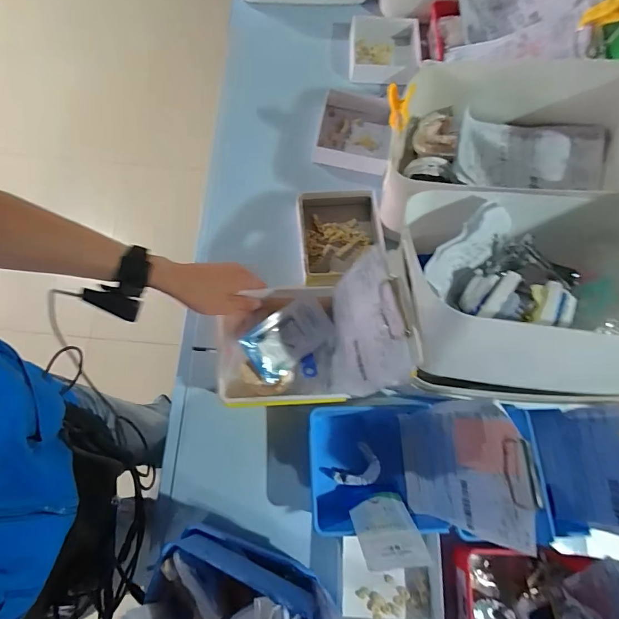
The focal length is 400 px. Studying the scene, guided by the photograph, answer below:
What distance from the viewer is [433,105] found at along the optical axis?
1.965 ft

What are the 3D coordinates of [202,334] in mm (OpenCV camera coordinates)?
(-168, 38, 598)

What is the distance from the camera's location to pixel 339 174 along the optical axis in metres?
0.694

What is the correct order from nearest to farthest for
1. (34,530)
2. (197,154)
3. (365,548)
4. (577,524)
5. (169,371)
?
(34,530) < (365,548) < (577,524) < (169,371) < (197,154)

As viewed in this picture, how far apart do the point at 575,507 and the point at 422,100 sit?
57.9 centimetres

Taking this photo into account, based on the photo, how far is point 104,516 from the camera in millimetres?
441

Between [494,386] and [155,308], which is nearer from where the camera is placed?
[494,386]

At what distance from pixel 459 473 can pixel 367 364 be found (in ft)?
0.549

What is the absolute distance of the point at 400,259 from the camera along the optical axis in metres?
0.424

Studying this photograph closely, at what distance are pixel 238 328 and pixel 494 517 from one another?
0.361m

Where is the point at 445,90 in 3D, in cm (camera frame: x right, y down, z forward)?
(18.7, -30.9, 57.8)

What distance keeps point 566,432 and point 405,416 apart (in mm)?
196

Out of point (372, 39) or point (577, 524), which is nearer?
point (577, 524)

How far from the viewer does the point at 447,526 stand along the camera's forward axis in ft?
1.638

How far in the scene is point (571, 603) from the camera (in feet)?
1.605

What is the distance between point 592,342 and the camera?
1.198 feet

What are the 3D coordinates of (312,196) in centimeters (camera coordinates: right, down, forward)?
(0.0, -18.3, 63.9)

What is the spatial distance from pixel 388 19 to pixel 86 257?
0.664m

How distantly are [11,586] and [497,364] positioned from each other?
506mm

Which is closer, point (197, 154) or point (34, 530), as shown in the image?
point (34, 530)

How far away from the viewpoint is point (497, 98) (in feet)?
1.864

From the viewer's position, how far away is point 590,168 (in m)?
0.561

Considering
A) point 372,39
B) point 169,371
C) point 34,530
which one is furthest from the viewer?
point 169,371
